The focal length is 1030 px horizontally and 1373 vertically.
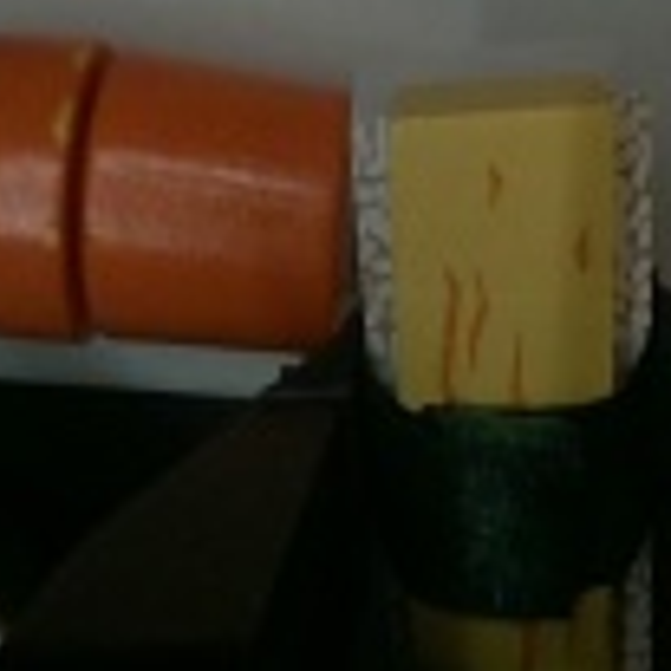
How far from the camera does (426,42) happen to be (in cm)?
16.8

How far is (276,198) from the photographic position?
0.477ft

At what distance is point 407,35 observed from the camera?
168 mm

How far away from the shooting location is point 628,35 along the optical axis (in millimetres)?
166

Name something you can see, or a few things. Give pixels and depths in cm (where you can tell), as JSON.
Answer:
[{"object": "sushi", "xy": [517, 309]}, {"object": "orange carrot", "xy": [107, 179], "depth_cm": 14.6}]

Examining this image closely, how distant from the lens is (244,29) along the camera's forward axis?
170mm

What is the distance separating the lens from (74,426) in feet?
0.627

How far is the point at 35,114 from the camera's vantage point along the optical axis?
0.481ft
